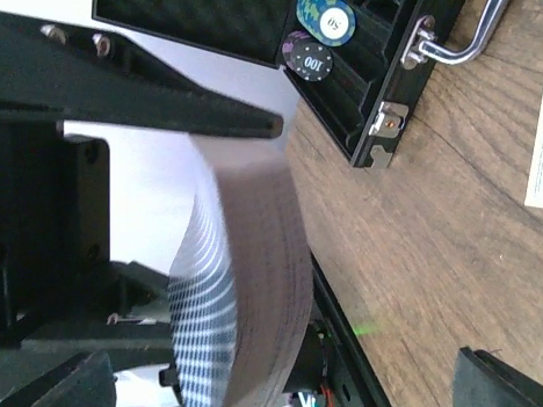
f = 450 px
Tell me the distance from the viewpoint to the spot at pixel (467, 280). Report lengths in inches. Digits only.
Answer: 10.9
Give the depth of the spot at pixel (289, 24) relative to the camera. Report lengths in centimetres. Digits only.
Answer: 48.6
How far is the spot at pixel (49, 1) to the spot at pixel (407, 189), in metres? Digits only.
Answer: 0.420
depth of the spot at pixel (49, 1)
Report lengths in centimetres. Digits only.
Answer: 48.3
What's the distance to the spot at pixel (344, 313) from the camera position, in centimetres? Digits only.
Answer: 41.9
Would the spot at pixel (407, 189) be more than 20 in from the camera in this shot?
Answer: No.
